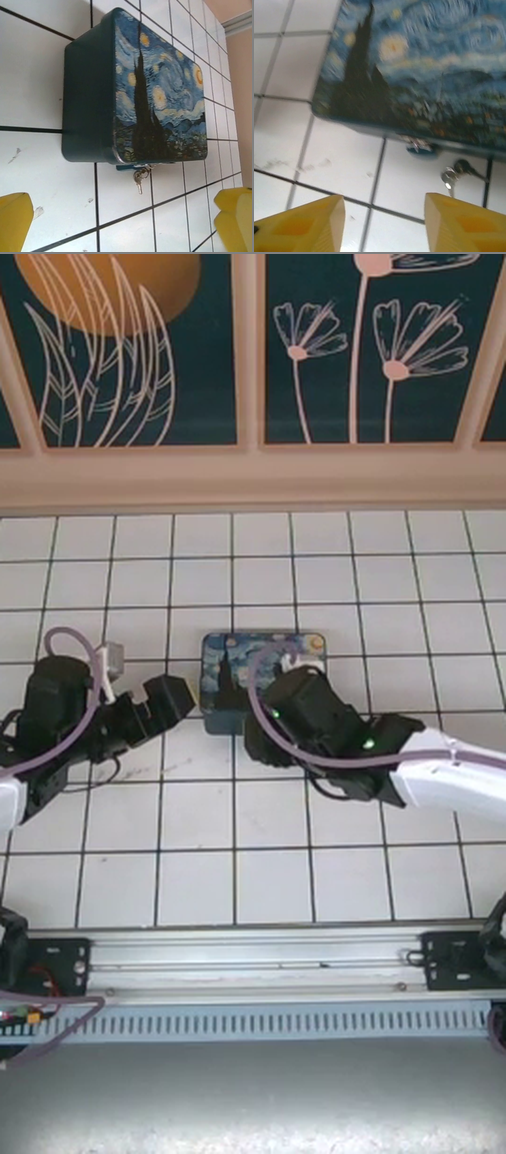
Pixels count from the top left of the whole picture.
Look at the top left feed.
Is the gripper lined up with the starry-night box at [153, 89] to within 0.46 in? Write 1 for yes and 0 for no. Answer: 0
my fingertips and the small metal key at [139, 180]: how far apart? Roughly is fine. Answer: 7 in
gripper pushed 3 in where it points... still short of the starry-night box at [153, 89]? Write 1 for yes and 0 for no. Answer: 1
